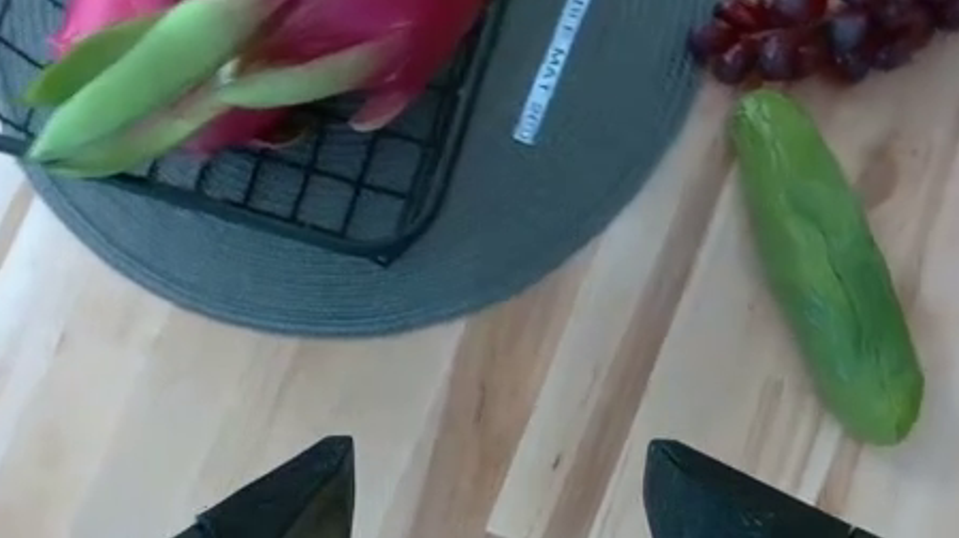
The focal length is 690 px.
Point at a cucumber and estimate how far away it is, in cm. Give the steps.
Position in the image: (827, 274)
Edge pixels: (752, 95), (899, 441)
Span in pixels = √((899 - 752)² + (441 - 95)²) = 376 px
Actual span ≈ 16.1 cm
Distance from the camera = focal length · actual span / span in pixels = 690 · 16.1 / 376 = 29.5 cm
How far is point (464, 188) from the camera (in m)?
0.327
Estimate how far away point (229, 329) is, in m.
0.326
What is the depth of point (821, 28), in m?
0.305
